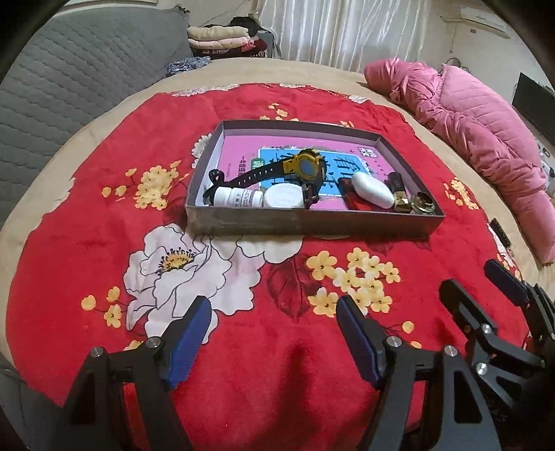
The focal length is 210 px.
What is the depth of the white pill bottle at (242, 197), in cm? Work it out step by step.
Real span ≈ 4.9 cm
Endpoints: (214, 196), (263, 199)
Span in the image = sqrt((263 - 214)^2 + (199 - 196)^2) = 49 px
Depth = focal length * real span / span in the image = 210 * 4.9 / 49 = 21.0 cm
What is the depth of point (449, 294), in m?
0.101
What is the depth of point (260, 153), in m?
0.301
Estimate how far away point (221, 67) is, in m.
0.869
